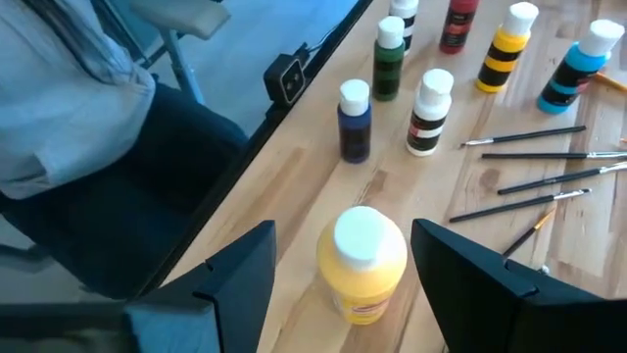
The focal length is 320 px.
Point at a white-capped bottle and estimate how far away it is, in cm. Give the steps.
Position in the image: (434, 101)
Endpoints: (413, 108), (446, 116)
Apparent size = √((446 - 413)² + (116 - 108)²) = 34 px
Actual size ≈ 3.1 cm
Depth = focal length · actual size / apparent size = 320 · 3.1 / 34 = 29.2 cm
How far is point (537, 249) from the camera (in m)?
0.293
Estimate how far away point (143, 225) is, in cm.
46.6
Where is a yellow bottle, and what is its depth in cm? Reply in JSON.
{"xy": [362, 246], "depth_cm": 14.7}
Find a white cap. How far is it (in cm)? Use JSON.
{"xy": [605, 32], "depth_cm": 28.8}
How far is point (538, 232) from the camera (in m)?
0.301
